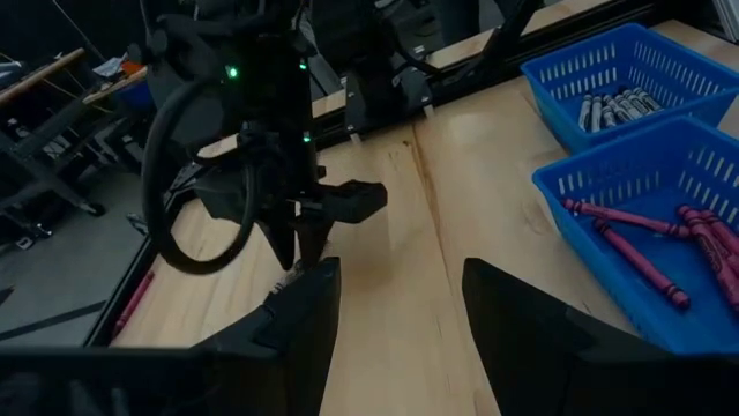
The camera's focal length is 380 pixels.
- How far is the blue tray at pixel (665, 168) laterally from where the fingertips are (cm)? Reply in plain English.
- The lateral shift required before the jaws line up with the blue tray at pixel (665, 168) is 21.1 centimeters to the right.
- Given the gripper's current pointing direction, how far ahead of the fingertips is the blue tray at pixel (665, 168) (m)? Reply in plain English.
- Measured along the approach axis, the fingertips are short of the blue tray at pixel (665, 168) by 0.178 meters.
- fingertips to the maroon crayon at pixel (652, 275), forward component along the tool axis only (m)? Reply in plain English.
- Along the tool axis, the maroon crayon at pixel (652, 275) sits beyond the tool tip by 0.115 meters.
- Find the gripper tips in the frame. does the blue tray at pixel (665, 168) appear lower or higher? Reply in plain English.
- The blue tray at pixel (665, 168) is higher in the frame.
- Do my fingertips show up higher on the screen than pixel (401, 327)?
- Yes.
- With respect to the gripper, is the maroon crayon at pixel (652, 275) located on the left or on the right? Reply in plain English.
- The maroon crayon at pixel (652, 275) lies to the gripper's right.
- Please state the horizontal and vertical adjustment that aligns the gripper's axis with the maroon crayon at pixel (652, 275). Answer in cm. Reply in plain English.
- The alignment correction needed for the maroon crayon at pixel (652, 275) in the gripper's own frame is 17.1 centimeters to the right and 6.5 centimeters down.
